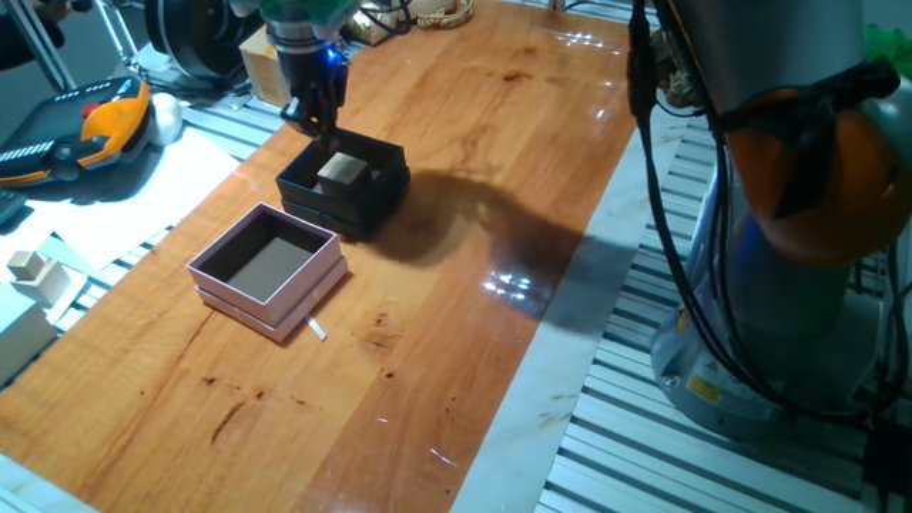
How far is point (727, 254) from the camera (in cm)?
69.2
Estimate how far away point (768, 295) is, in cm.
65.8
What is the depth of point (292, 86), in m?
0.85
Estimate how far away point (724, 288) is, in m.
0.69
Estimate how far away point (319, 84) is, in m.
0.88
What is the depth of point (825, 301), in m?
0.65
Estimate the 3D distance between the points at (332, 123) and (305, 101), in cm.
8.8
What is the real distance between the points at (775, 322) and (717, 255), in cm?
9.2
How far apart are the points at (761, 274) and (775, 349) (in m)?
0.08
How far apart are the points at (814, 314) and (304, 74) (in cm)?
64.2
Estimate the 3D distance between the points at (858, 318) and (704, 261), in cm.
15.7
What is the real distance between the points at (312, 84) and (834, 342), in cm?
67.9
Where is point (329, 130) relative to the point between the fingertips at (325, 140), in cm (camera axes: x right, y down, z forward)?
0.6, -1.5, 0.3
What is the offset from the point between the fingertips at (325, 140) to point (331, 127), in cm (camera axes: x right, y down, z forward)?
0.9, -1.8, -0.3
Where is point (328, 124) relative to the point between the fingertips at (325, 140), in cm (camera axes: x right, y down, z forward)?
0.5, -2.2, -0.5
